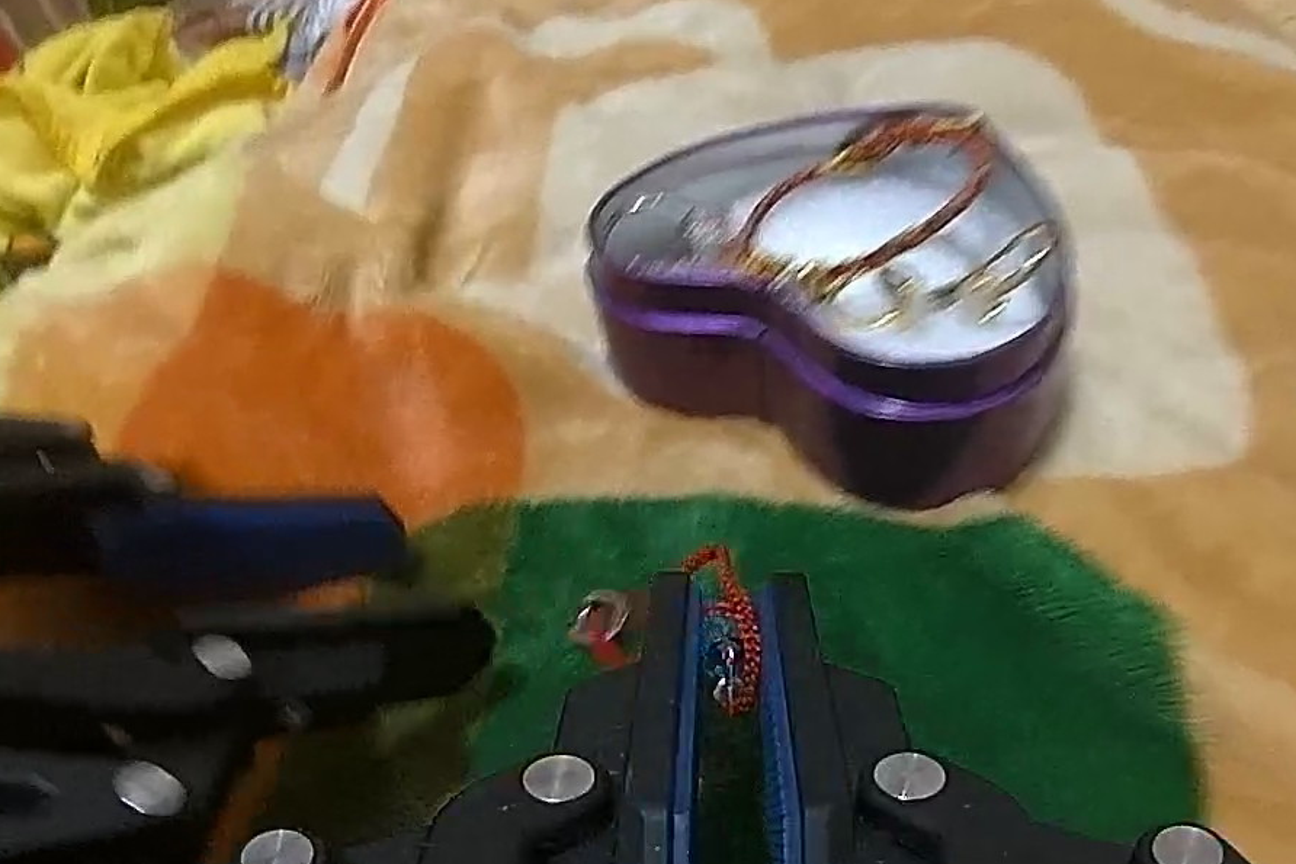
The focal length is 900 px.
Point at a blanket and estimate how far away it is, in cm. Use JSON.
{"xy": [1003, 629], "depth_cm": 13.7}
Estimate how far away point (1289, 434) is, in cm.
15.9
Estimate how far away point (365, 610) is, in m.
0.124
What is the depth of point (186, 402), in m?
0.172
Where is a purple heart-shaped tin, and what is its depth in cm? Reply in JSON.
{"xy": [857, 382], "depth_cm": 15.0}
